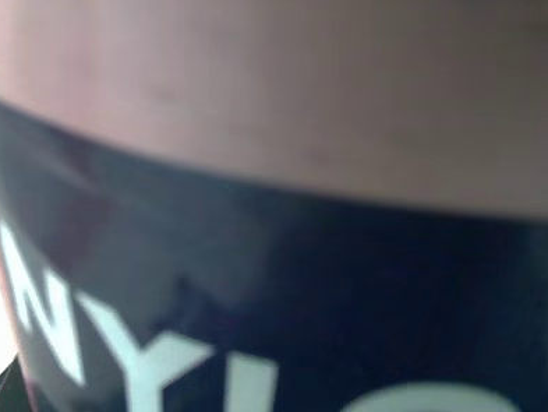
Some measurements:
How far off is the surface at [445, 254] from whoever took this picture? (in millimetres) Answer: Roughly 42 mm
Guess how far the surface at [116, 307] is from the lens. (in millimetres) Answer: Roughly 48 mm
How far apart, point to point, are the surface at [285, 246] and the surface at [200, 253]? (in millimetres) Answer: Roughly 7 mm
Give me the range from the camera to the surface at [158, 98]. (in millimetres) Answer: Roughly 41 mm
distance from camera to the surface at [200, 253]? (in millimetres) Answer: Roughly 44 mm
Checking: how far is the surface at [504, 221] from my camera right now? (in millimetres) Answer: Roughly 42 mm
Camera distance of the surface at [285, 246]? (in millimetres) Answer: Roughly 43 mm
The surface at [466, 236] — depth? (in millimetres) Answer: Roughly 42 mm
